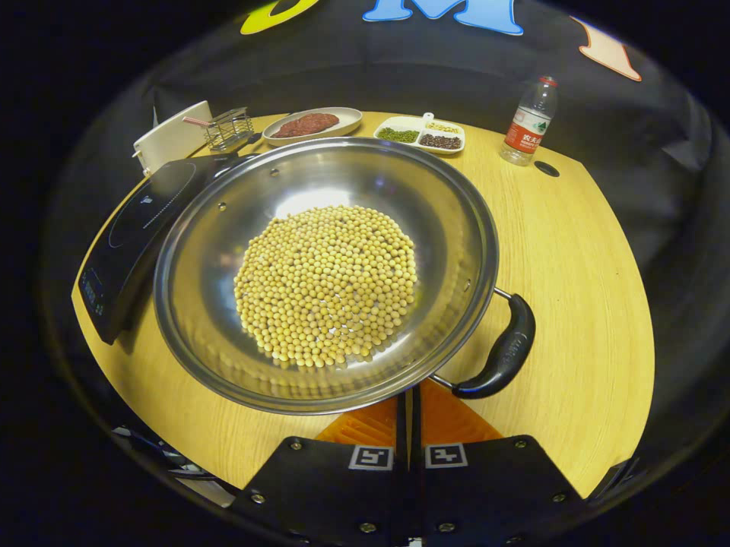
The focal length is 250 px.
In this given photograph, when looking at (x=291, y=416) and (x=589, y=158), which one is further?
(x=589, y=158)

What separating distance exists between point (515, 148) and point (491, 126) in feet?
0.588

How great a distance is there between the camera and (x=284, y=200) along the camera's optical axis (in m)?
0.240

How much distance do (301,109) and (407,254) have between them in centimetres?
63.5

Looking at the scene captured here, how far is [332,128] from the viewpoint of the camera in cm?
42.4

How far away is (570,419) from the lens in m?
0.119

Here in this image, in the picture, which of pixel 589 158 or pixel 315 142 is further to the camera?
pixel 589 158

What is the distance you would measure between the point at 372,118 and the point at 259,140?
0.256 metres

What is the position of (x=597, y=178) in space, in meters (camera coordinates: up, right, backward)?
(0.285, 0.564, -0.353)

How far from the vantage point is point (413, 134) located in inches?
14.72

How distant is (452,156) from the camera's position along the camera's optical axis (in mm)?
346

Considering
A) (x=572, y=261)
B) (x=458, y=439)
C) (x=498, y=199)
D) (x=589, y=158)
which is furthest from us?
(x=589, y=158)

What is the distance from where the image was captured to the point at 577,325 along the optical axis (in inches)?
6.72

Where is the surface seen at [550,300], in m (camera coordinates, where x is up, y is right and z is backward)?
(-0.030, 0.184, -0.191)

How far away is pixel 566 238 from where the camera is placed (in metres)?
0.235

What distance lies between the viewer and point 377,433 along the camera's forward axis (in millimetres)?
79

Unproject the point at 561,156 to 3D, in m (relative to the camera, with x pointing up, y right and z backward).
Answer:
(0.323, 0.441, -0.367)

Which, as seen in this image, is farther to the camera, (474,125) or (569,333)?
(474,125)

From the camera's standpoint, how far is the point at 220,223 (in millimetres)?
214

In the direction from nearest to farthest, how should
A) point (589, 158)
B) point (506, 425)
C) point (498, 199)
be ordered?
point (506, 425) → point (498, 199) → point (589, 158)

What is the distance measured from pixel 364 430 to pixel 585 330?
239mm

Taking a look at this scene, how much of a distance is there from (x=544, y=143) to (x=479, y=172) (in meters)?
0.299

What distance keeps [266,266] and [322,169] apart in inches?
4.88
